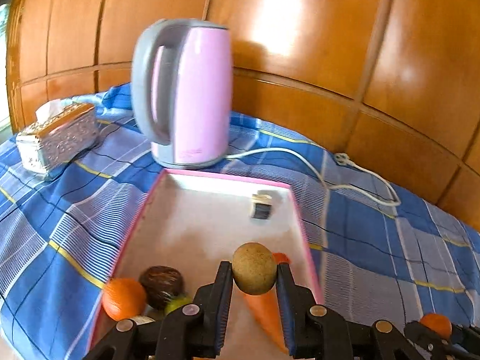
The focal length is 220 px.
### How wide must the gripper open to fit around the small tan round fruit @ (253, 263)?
2.3 centimetres

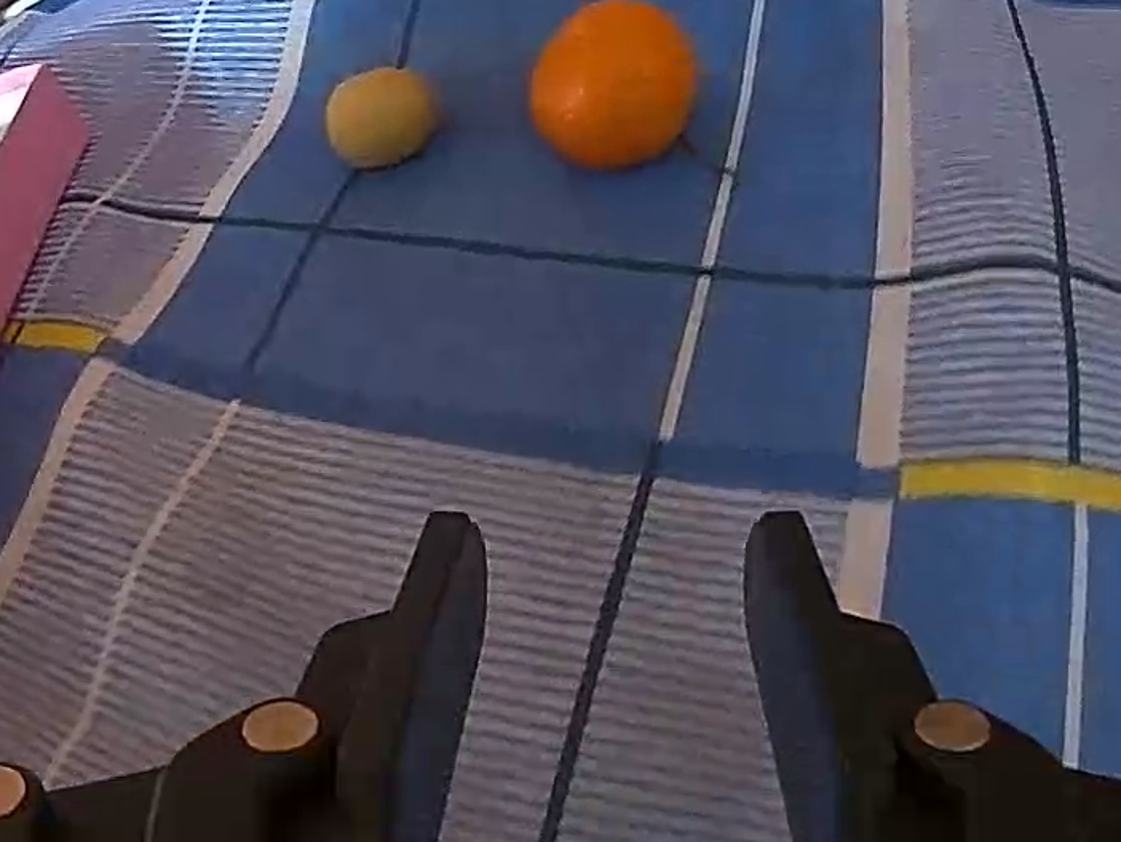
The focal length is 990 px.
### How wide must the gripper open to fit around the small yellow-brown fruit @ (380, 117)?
2.9 centimetres

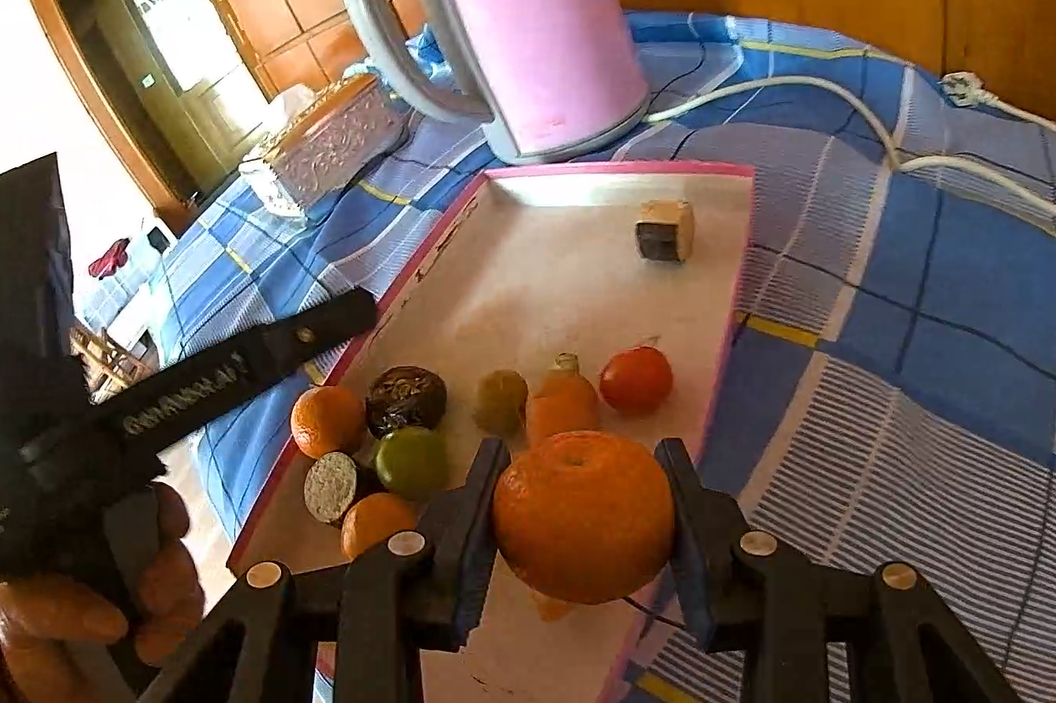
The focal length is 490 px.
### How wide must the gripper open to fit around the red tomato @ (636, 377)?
2.7 centimetres

